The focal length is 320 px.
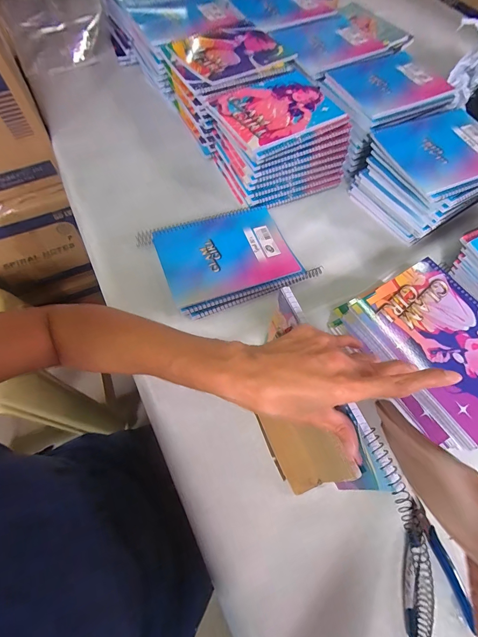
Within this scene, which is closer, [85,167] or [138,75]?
[85,167]

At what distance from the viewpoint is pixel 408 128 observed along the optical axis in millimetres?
509

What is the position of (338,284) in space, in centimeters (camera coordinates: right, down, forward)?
(16.3, -5.5, 50.6)

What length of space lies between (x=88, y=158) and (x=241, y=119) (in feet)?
0.940

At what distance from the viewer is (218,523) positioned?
35.9cm

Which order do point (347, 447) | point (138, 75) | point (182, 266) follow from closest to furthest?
point (347, 447)
point (182, 266)
point (138, 75)

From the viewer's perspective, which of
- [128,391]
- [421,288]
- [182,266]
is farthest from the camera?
[128,391]

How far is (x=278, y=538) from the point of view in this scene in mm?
350

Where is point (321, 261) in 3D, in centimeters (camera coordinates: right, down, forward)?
(14.1, -9.6, 52.8)

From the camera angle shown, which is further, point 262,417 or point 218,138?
point 218,138

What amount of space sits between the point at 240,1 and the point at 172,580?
1.116 metres

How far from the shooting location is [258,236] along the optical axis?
1.698 ft

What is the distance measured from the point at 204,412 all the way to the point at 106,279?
27.0 cm

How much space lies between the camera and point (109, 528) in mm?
333

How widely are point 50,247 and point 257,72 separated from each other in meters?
0.628

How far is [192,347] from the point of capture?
277mm

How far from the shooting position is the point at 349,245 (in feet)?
1.801

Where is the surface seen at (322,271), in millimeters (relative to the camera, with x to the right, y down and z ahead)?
(137, -76, 509)

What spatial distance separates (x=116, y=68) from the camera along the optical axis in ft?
2.547

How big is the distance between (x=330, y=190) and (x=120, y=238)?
0.397 metres

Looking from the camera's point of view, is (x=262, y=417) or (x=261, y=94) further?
(x=261, y=94)

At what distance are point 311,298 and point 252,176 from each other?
9.02 inches

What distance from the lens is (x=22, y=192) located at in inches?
26.79
